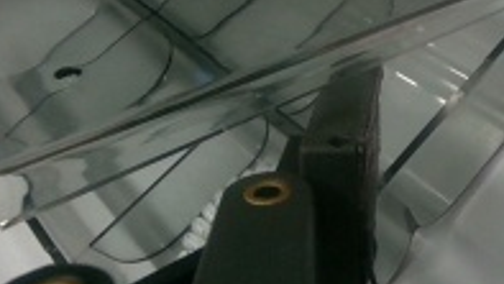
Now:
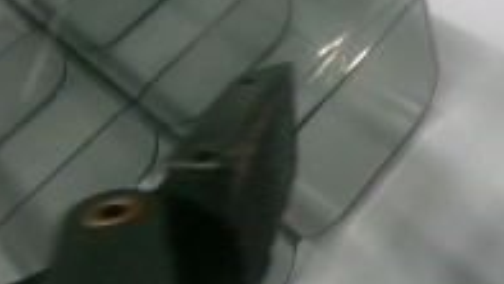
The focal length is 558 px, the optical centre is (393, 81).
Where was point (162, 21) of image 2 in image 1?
[262, 13]
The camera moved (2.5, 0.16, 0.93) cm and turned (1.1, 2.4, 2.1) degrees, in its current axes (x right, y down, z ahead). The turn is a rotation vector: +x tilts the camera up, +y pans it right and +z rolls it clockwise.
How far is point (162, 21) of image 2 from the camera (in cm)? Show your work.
In image 1: (262, 13)
Lens distortion: small
With the camera's turn undone = (262, 13) rotated by (-1.1, -2.4, -2.1) degrees = (235, 28)
Shift in x = 235 - 162 = 73 px
Pixels from centre = 235 - 393 = -158 px
Depth = (focal length * move right - pixels from centre * move ahead) / shift = (558 * 2.5 - (-158) * 0.93) / 73 = (1395 - (-146.94)) / 73 = 1541.94 / 73 = 21.1 cm
